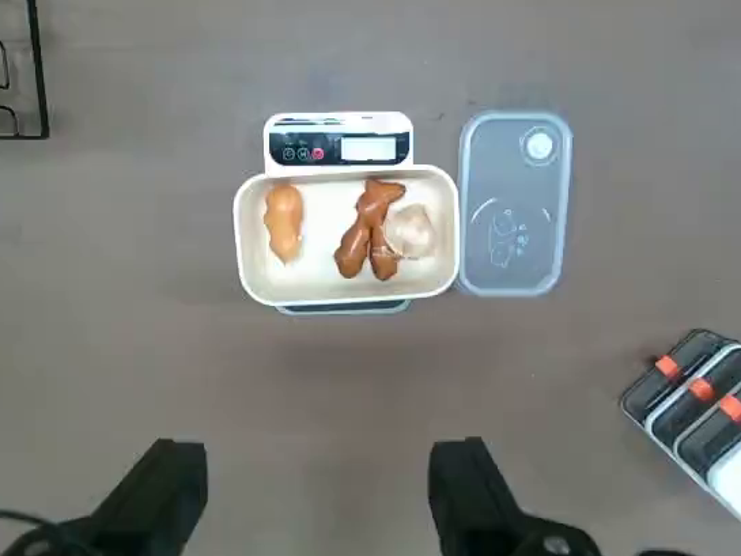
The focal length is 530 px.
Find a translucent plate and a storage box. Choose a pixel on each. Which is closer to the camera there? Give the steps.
Translucent plate: pixel (514, 204), depth: about 55.5 cm
Storage box: pixel (719, 413), depth: about 48.9 cm
Compare the depths: 48.9 < 55.5
Closer to the camera: storage box
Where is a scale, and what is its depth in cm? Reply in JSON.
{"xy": [339, 142], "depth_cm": 52.4}
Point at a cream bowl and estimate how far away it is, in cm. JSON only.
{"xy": [248, 245], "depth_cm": 48.6}
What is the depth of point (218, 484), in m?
0.62
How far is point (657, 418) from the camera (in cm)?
54.7
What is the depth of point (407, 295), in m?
0.48
